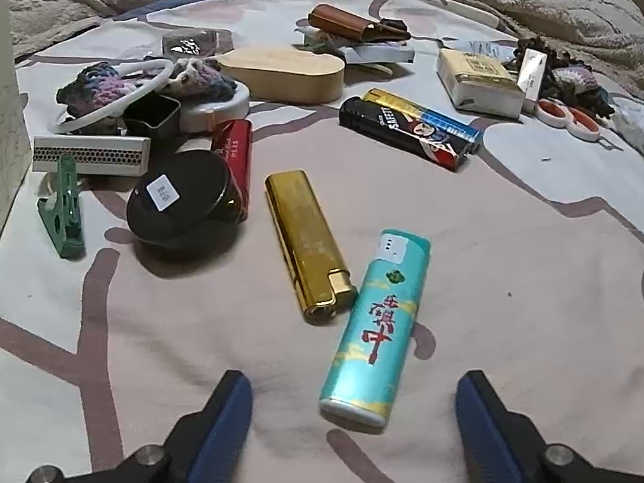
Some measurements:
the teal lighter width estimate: 0.9 inches
